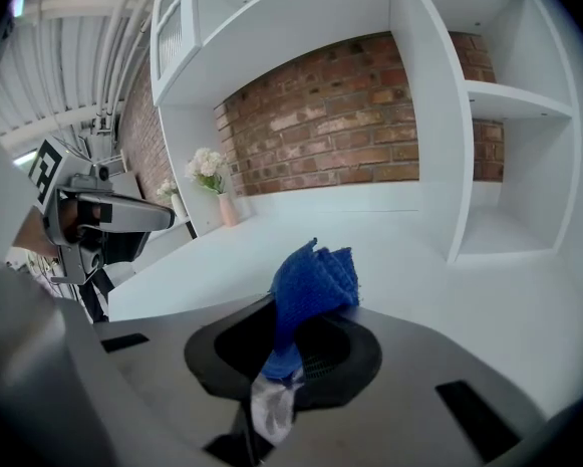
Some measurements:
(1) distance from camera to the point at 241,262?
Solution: Maybe 32.1 centimeters.
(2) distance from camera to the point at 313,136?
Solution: Maybe 46.1 centimeters.
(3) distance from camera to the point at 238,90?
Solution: Maybe 47.1 centimeters.
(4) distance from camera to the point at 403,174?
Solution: Maybe 39.3 centimeters.
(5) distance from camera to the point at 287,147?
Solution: Maybe 52.2 centimeters.
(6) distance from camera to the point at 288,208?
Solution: Maybe 55.1 centimeters.
